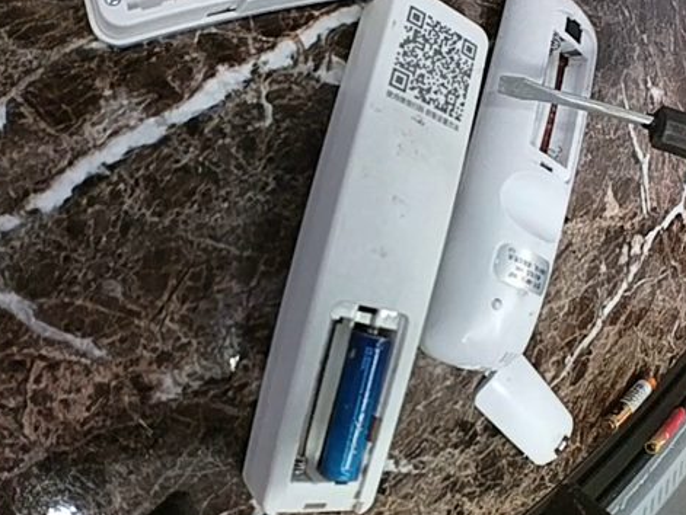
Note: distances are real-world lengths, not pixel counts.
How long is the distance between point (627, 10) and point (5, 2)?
0.263 meters

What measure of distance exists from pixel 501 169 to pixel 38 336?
0.139 m

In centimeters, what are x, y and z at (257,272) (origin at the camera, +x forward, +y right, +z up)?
(13.3, -2.3, -0.4)

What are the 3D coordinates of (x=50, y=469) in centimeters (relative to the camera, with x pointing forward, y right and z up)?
(11.0, -7.8, -5.6)

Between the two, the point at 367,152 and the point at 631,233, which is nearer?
the point at 367,152

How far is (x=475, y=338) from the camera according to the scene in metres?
0.148

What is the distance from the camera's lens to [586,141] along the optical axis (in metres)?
0.194

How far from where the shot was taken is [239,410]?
5.28 inches

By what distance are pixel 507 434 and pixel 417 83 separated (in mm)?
139

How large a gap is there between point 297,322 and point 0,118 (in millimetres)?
89

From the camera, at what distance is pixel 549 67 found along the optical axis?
15.2 centimetres

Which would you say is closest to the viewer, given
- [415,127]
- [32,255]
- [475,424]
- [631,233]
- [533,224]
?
[32,255]

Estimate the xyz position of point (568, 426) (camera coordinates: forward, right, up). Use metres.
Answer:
(0.195, 0.098, -0.075)

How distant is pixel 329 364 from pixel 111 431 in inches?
2.42

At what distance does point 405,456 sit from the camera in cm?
16.5

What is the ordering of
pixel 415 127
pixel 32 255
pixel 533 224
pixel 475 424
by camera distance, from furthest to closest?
1. pixel 475 424
2. pixel 533 224
3. pixel 415 127
4. pixel 32 255

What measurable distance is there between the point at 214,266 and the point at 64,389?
5.1cm

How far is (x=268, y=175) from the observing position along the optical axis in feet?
0.430

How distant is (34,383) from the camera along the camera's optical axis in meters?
0.107

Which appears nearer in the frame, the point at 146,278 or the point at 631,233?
the point at 146,278

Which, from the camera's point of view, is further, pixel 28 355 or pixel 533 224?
pixel 533 224

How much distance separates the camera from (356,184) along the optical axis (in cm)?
12.0

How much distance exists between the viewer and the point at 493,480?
0.623ft
